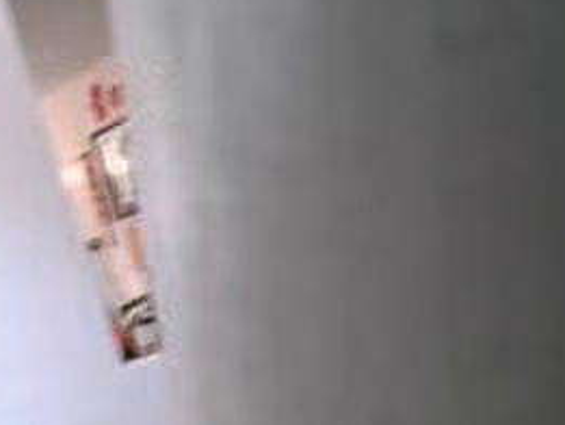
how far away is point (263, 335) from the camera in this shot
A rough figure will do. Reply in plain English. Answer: Roughly 6 centimetres.
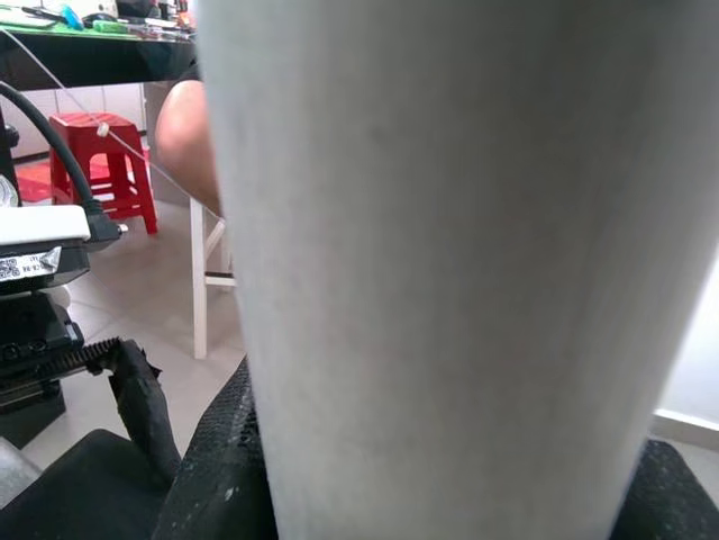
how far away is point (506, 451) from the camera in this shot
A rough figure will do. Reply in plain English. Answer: Roughly 6 centimetres.
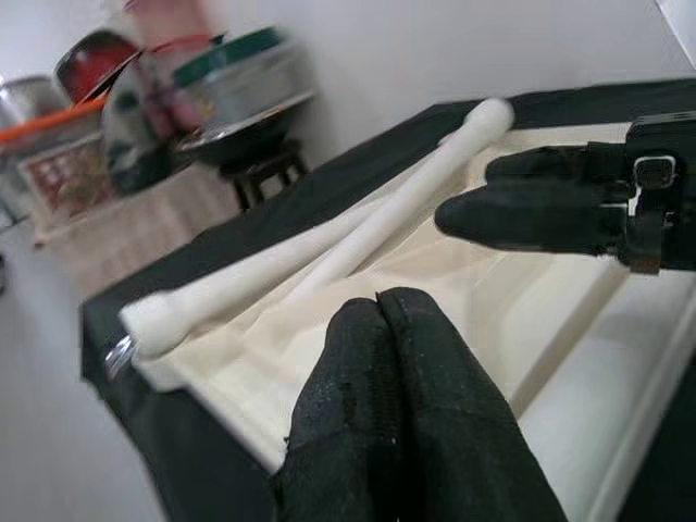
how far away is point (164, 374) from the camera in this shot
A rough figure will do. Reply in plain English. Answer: Roughly 35 centimetres.
